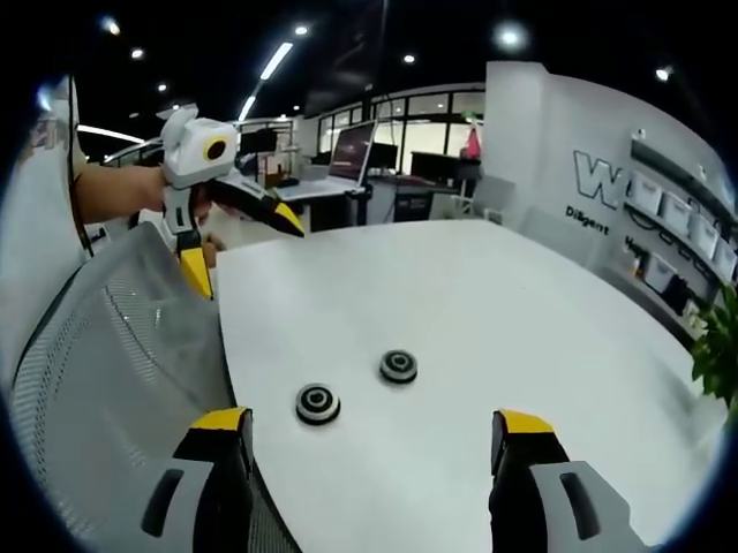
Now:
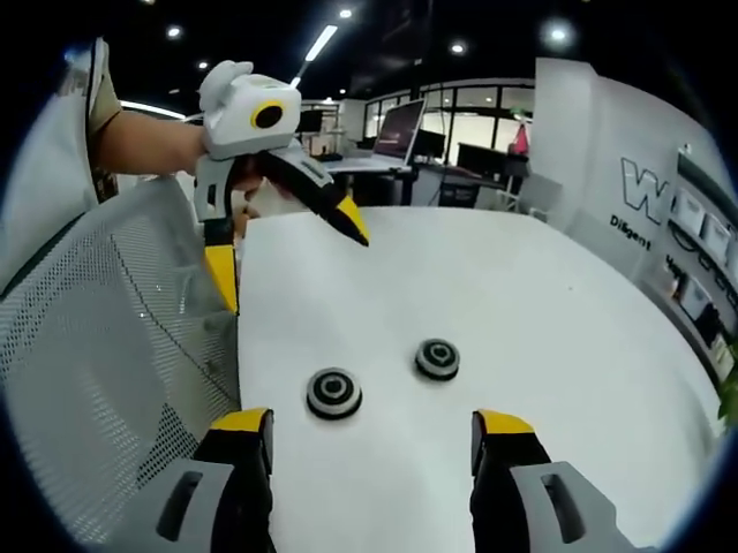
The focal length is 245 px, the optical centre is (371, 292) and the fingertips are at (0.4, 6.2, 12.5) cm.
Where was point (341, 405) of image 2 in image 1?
[324, 413]
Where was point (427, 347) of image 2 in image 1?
[388, 357]
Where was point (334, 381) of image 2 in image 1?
[317, 394]
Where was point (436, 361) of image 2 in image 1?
[397, 368]
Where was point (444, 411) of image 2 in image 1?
[409, 411]
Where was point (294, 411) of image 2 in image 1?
[286, 420]
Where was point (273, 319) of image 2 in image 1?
[255, 345]
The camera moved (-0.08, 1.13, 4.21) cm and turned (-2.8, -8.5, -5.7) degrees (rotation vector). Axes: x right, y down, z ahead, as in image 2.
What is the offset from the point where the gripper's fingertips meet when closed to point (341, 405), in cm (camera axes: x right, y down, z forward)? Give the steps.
Match in image 1: (324, 413)
Lens distortion: too large to triangulate
Estimated depth: about 16.7 cm
Right of the camera: about -2.2 cm
Down from the camera: about 8.4 cm
From the fingertips = (right, down, depth) - fingertips = (-2.2, 8.4, 16.7) - (0.4, 6.2, 12.5) = (-2.6, 2.2, 4.2) cm
Would closing now pinch that exact spot? no
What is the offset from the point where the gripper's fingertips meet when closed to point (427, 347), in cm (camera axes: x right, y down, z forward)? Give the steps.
Match in image 1: (388, 357)
Lens distortion: small
Corrected for the turn = (388, 357) rotated by (2.8, 8.5, 5.7) degrees = (419, 349)
Shift in x = 419 - 427 = -8 px, too small to triangulate
Estimated depth: about 22.1 cm
Right of the camera: about 5.2 cm
Down from the camera: about 5.1 cm
From the fingertips = (right, down, depth) - fingertips = (5.2, 5.1, 22.1) - (0.4, 6.2, 12.5) = (4.8, -1.1, 9.6) cm
Would closing now pinch that exact spot? no
